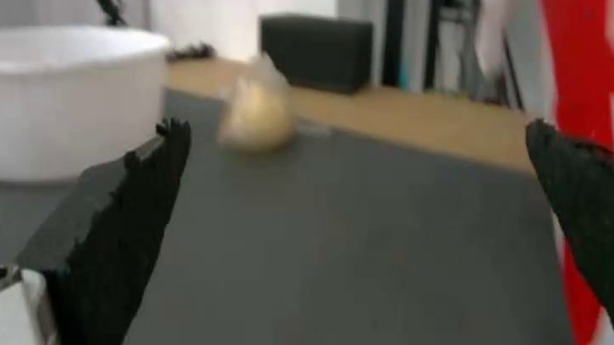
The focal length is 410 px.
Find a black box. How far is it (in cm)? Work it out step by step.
Location: (319, 52)
Endpoints: (262, 47), (371, 59)
Span in pixels = sqrt((371 - 262)^2 + (59 - 47)^2) = 110 px
Physical span ≈ 21.4 cm
Distance from the camera = focal length * physical span / span in pixels = 410 * 21.4 / 110 = 79.8 cm
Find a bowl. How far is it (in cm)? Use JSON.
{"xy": [46, 103], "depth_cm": 37.7}
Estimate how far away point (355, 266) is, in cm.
35.3
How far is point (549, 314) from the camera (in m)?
0.31
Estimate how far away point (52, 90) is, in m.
0.37
